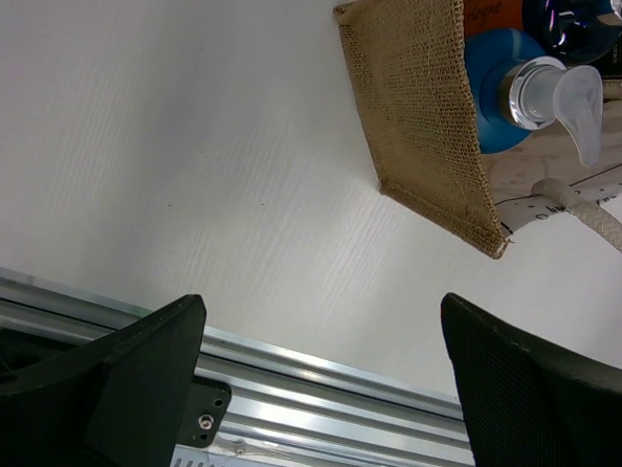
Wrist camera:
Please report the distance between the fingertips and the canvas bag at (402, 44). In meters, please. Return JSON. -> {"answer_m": 0.143}
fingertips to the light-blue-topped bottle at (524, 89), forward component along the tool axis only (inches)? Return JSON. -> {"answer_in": 2.9}
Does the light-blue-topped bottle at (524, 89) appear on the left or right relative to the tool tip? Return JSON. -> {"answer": "right"}
